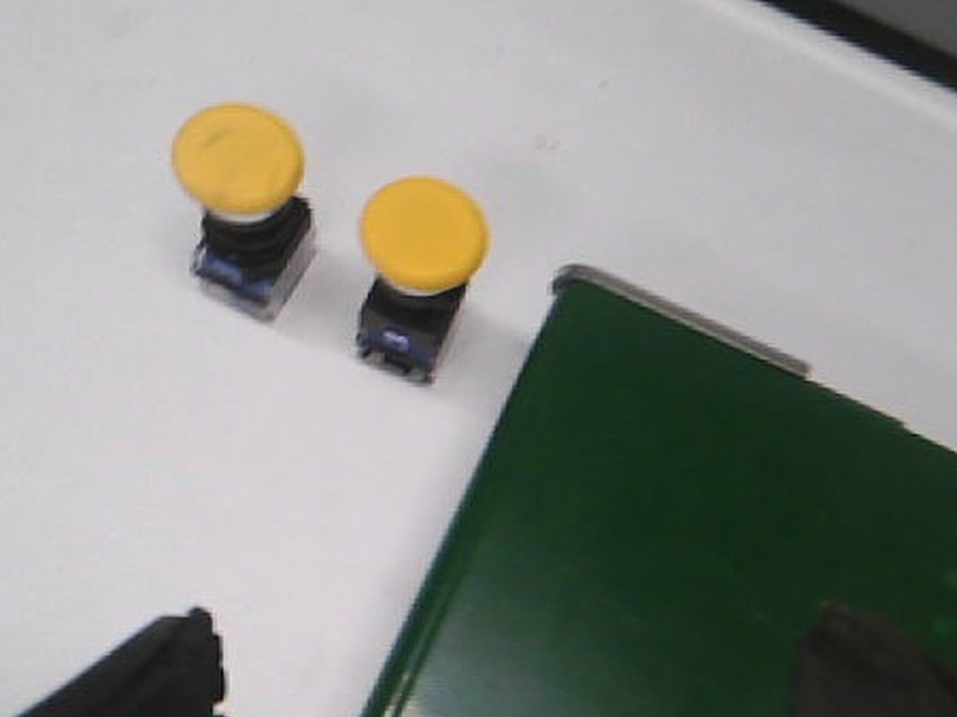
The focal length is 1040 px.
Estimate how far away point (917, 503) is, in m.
0.312
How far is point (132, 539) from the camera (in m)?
0.343
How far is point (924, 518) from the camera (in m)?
0.311
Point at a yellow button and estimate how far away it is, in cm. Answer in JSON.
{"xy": [237, 154], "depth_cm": 31.4}
